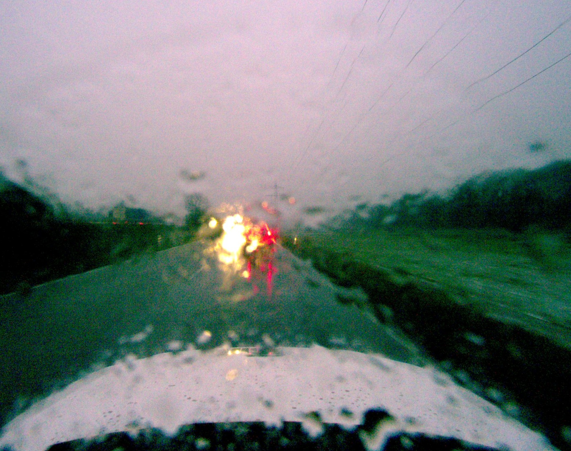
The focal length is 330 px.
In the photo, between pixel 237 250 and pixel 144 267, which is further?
pixel 237 250

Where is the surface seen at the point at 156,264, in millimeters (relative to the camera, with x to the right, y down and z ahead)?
(-5266, 1560, 12640)

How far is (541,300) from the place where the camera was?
19.1 metres

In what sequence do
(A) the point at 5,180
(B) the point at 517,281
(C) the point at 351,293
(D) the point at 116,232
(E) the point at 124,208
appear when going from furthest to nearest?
(E) the point at 124,208 → (D) the point at 116,232 → (B) the point at 517,281 → (A) the point at 5,180 → (C) the point at 351,293

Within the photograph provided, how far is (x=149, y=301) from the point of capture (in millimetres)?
6371

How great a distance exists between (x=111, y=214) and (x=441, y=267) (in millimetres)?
57528

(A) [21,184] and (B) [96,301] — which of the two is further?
(A) [21,184]

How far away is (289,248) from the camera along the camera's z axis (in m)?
21.2

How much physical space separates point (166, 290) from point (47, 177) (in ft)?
43.7

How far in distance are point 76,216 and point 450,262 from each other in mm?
35094

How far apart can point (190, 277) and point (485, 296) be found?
17.2 metres

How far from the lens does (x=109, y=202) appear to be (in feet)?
200

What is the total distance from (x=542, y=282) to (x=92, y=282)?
27.9 metres

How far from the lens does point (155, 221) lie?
2180cm

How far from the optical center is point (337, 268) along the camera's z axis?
418 inches

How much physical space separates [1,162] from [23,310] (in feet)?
35.8

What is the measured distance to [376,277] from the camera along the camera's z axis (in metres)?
8.70

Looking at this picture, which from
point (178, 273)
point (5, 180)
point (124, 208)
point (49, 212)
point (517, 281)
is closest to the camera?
point (178, 273)

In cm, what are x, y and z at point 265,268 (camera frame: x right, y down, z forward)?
(-116, 225, 1735)

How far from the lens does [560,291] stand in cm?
2132

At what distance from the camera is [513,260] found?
36265 mm

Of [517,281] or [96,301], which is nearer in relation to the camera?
[96,301]

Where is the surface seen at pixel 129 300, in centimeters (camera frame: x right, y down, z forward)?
(-330, 155, 654)
